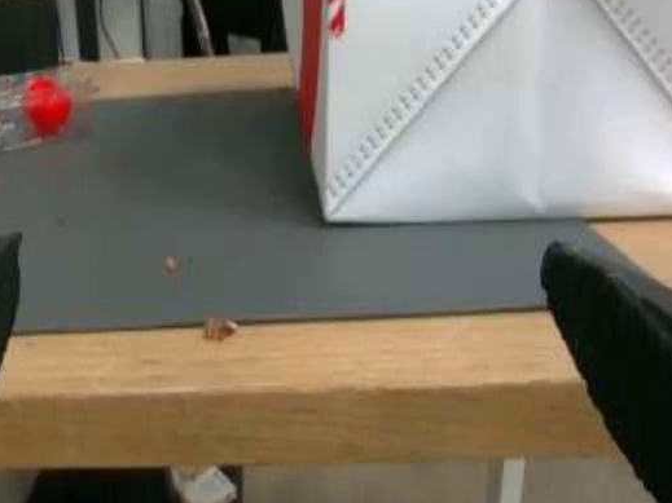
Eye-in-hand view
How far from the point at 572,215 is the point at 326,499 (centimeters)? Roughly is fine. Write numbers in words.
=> One hundred fifteen centimetres
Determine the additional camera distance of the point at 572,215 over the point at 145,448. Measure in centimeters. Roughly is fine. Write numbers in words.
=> Eleven centimetres
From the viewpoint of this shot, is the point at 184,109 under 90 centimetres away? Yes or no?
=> Yes
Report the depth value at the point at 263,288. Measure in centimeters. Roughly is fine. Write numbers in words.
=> Twenty-five centimetres
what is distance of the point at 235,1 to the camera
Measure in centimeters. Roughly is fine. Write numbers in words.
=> Two hundred seventy-one centimetres
